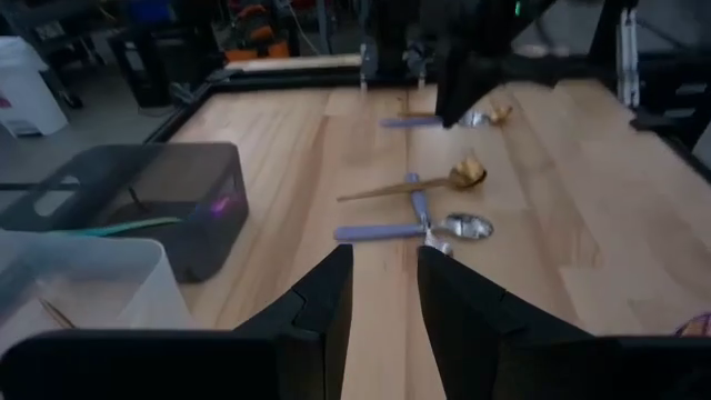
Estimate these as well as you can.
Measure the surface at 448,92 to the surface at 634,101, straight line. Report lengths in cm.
36.8cm.

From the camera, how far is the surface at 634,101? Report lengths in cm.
56.3cm.

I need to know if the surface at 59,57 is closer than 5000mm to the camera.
Yes.

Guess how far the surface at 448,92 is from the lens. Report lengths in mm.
412mm.

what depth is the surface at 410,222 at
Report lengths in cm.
39.3cm.

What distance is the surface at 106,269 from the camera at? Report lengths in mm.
325mm.

